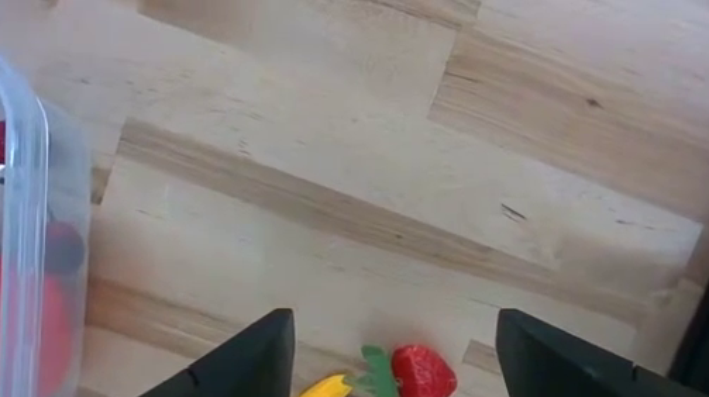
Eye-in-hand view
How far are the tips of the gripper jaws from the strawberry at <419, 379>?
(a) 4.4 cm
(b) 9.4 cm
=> (b) 9.4 cm
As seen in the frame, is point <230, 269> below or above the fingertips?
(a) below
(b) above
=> (b) above
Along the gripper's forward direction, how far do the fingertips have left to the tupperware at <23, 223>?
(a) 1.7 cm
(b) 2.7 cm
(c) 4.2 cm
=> (c) 4.2 cm
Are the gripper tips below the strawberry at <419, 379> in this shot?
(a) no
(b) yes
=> (a) no
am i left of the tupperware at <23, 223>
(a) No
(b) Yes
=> (a) No
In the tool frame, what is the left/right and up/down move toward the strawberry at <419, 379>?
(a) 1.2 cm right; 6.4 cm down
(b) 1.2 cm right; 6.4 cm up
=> (a) 1.2 cm right; 6.4 cm down
